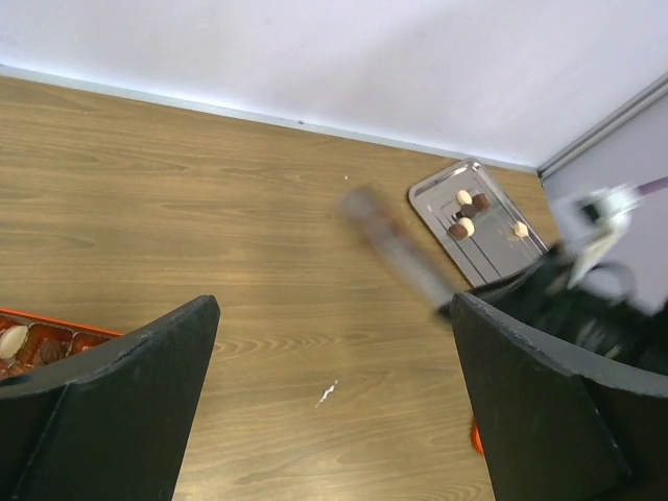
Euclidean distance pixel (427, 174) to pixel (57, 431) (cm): 84.7
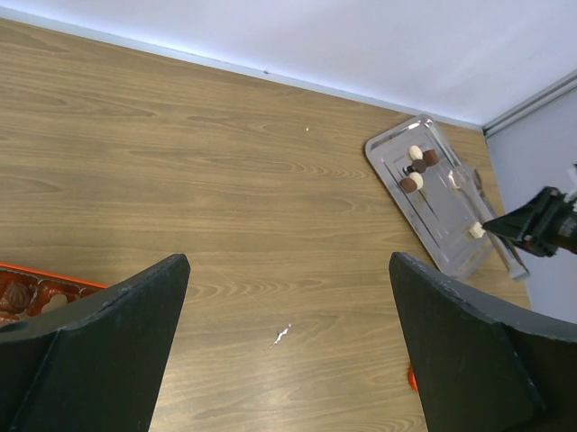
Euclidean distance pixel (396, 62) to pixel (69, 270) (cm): 68.3
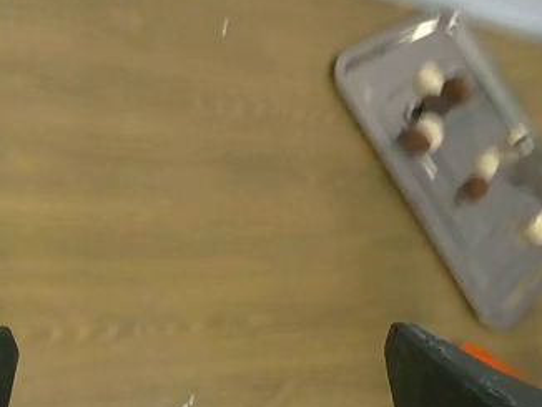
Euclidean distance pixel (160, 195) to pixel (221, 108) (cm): 11.9
